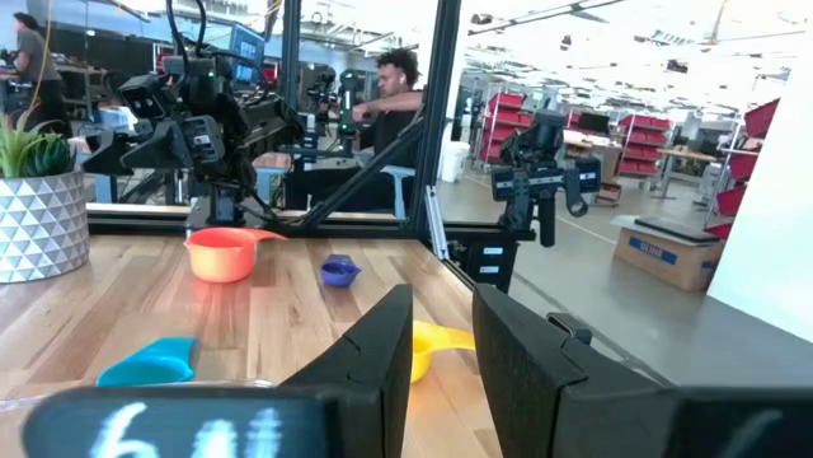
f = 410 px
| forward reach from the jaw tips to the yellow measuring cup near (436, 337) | 0.26 m |
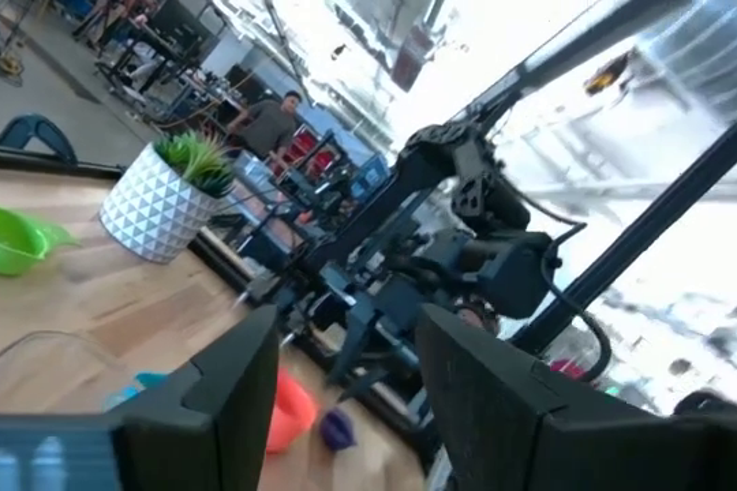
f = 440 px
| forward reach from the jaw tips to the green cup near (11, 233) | 0.30 m |
